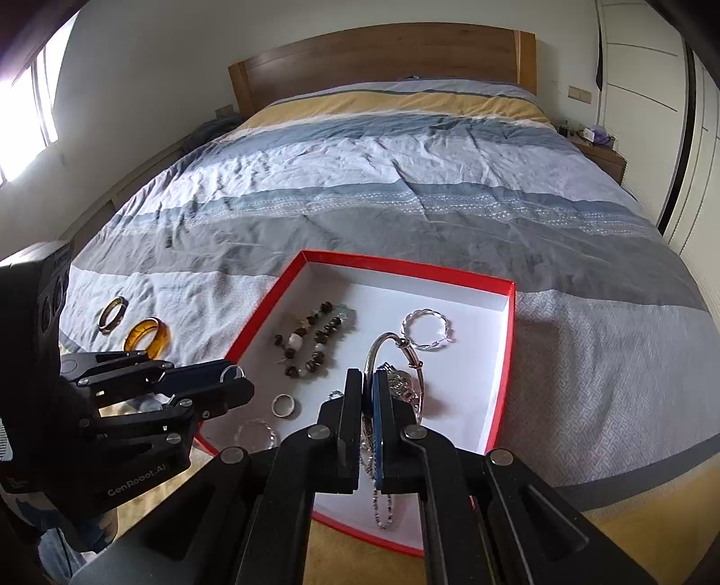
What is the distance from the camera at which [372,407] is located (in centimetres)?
10.8

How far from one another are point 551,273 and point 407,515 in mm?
268

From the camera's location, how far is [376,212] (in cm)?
37.8

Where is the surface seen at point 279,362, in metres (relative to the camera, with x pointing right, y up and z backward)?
(-0.078, -0.050, -0.235)

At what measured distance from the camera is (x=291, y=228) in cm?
38.3

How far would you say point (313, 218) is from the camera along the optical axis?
1.287ft

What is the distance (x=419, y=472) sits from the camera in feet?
0.22

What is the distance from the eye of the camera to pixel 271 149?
0.76m

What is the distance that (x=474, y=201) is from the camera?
37.3 centimetres

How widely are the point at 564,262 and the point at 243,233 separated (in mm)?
451

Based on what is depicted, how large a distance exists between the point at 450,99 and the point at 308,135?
64.1cm

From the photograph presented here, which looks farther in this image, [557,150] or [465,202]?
[557,150]

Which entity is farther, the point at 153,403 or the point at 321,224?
the point at 321,224

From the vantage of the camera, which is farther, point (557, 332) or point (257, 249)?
point (257, 249)

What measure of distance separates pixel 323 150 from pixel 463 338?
0.64 m

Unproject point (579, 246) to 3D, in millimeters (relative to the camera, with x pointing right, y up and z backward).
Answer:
(279, 78, -279)

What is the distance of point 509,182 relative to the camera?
1.362 ft
